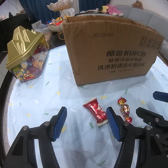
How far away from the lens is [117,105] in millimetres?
164

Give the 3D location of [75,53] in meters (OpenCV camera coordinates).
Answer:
(-0.014, -0.051, 0.124)

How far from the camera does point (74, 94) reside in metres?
0.190

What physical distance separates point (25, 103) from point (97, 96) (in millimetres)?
214

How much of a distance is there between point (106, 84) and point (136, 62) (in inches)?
3.87

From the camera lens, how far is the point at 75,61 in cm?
13.8

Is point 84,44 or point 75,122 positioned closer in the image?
point 84,44

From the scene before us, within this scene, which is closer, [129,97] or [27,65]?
[129,97]

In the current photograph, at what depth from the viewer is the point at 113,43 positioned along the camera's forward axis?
4.53 inches

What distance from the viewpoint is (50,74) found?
243 millimetres

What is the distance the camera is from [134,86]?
0.613ft

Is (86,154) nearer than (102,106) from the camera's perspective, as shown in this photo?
Yes

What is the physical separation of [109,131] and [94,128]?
30mm

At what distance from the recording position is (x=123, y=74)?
0.616ft

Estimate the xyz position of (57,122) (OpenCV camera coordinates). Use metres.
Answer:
(-0.031, 0.043, 0.079)

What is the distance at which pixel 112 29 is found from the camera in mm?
94

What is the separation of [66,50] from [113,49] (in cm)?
24.6
